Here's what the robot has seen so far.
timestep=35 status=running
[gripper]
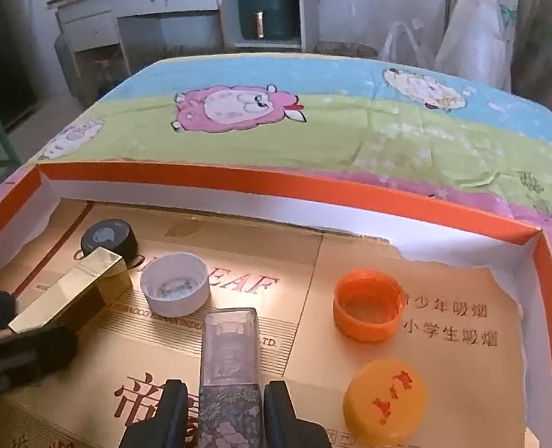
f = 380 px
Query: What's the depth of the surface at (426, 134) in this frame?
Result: Its depth is about 11.2 inches.
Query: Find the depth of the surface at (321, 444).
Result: The depth is 3.2 inches.
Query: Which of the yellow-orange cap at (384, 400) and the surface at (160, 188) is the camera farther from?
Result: The surface at (160, 188) is further.
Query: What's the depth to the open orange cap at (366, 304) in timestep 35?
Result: Maybe 6.0 inches.
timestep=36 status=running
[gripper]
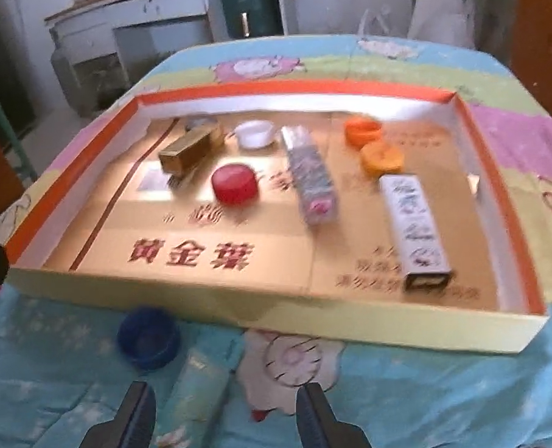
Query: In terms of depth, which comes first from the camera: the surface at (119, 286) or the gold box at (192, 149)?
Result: That would be the surface at (119, 286).
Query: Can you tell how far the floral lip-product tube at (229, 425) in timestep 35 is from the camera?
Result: The depth is 4.0 inches.
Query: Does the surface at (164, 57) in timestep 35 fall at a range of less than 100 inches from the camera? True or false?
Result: True.
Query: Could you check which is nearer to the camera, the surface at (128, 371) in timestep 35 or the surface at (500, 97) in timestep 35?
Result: The surface at (128, 371) in timestep 35, by the look of it.
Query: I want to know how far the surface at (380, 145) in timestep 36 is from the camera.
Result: 9.8 inches, roughly.
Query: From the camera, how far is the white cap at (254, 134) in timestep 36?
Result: It's 11.1 inches away.
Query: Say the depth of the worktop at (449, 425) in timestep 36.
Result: Around 5.1 inches.
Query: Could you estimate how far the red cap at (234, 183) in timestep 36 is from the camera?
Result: 9.2 inches, roughly.
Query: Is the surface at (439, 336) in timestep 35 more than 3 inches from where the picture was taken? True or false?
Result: True.
